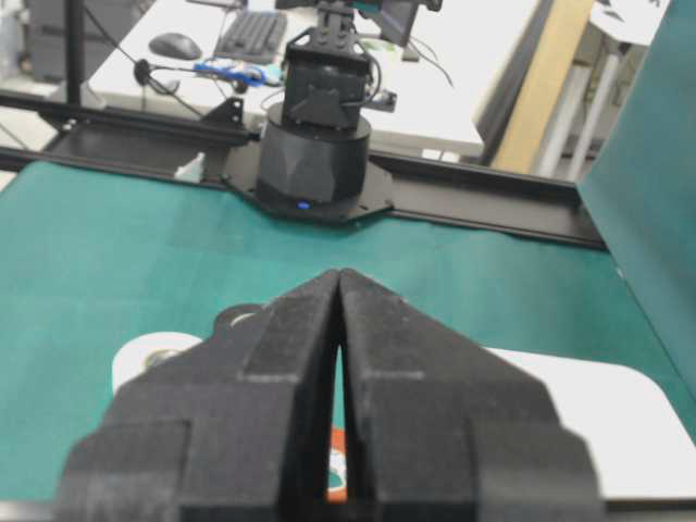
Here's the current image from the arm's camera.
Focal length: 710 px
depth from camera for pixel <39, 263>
Around 614 mm.
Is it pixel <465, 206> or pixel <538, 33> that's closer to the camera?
Pixel <465, 206>.
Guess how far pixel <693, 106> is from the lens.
Around 752 mm.
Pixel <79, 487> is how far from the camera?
Around 64 mm.
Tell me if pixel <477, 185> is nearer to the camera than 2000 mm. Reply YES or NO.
YES.
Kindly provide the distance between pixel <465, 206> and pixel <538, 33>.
Around 1750 mm.
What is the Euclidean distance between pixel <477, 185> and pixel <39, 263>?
Around 582 mm.
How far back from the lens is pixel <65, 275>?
Around 607 mm.
